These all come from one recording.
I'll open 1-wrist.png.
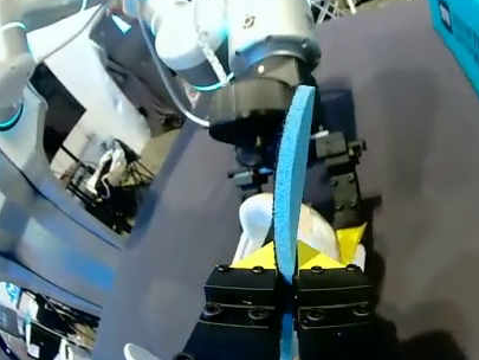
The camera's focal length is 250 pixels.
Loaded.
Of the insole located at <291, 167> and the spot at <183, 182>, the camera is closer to the insole located at <291, 167>.
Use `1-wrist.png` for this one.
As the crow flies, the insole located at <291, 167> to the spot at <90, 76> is 340 centimeters.
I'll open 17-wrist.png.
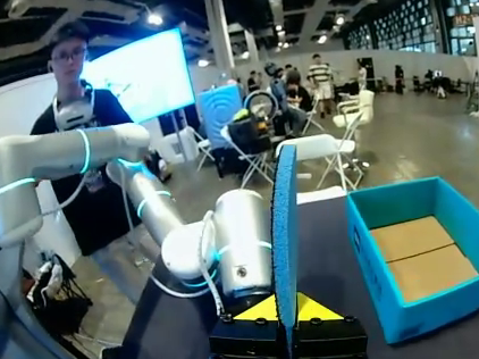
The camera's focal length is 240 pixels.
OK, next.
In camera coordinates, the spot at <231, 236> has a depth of 40 centimeters.
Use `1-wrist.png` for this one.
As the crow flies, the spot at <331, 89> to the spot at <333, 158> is 26 centimeters.
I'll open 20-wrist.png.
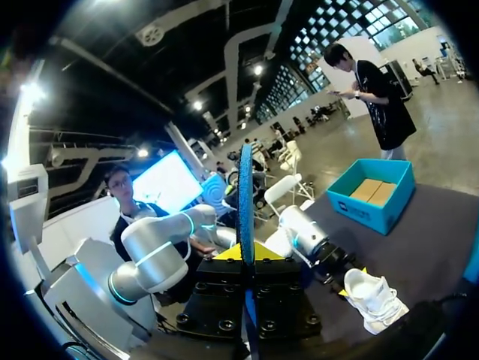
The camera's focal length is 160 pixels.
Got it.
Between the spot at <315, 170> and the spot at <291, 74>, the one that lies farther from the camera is the spot at <291, 74>.
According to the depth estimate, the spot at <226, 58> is 463 centimeters from the camera.
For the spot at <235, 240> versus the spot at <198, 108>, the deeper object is the spot at <198, 108>.
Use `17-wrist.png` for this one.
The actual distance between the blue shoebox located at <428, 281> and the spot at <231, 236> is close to 45 centimeters.
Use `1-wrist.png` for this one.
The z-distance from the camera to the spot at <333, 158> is 18 centimeters.
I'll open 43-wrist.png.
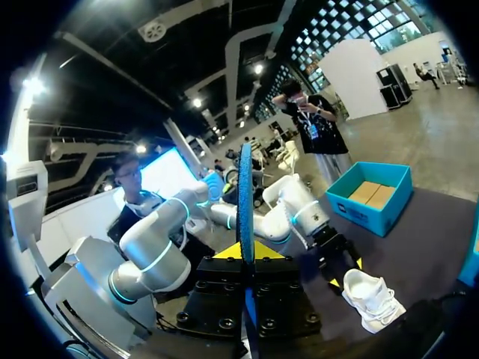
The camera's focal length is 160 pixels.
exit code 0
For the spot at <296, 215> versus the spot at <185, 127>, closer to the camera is the spot at <296, 215>.
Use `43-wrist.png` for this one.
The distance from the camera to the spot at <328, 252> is 38 centimeters.
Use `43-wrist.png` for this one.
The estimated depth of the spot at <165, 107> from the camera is 503 centimeters.
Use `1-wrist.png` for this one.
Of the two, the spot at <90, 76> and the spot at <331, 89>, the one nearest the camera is the spot at <331, 89>.
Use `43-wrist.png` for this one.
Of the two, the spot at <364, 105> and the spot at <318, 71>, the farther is the spot at <318, 71>.
